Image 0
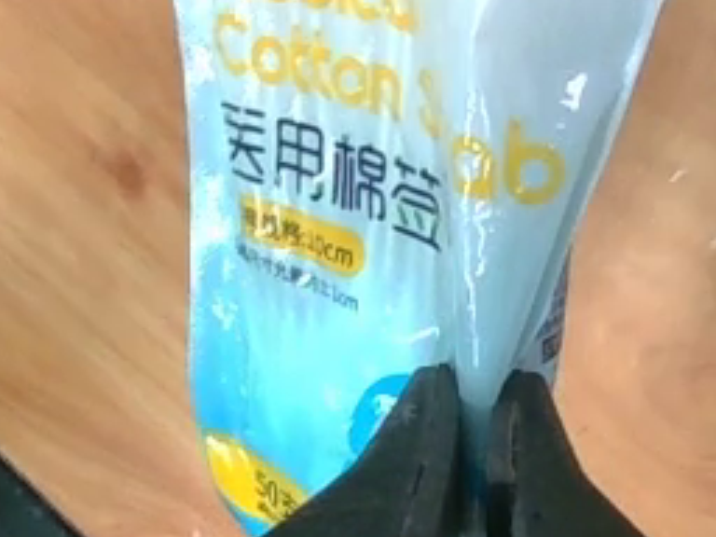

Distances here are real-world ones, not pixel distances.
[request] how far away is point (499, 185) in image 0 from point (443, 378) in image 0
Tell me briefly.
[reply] About 23 millimeters apart.
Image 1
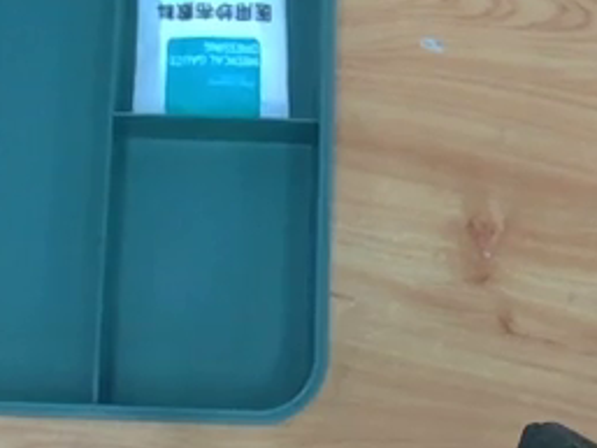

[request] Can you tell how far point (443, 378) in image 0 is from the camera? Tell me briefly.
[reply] Point (443, 378) in image 0 sits about 139 millimeters away.
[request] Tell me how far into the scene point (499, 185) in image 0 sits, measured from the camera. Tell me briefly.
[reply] 135 millimeters from the camera.
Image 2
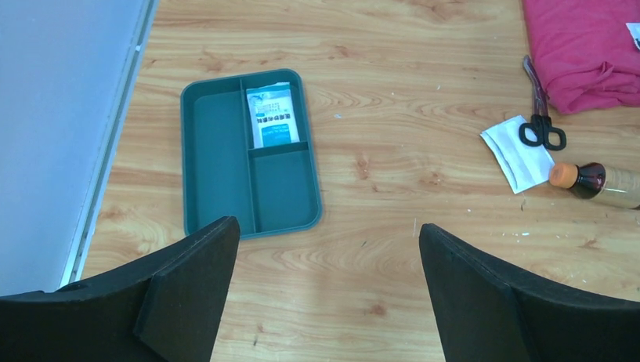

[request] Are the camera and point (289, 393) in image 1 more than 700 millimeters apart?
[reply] No.
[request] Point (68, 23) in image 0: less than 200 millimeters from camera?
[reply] No.
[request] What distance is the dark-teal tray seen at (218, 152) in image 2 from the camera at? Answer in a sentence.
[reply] The camera is 439 millimeters from the dark-teal tray seen at (218, 152) in image 2.
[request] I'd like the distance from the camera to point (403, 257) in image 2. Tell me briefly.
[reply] Maybe 388 millimeters.
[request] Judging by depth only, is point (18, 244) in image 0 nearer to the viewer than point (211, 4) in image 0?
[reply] No.
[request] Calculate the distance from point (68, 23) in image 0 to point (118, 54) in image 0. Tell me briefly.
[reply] 23 millimeters or so.
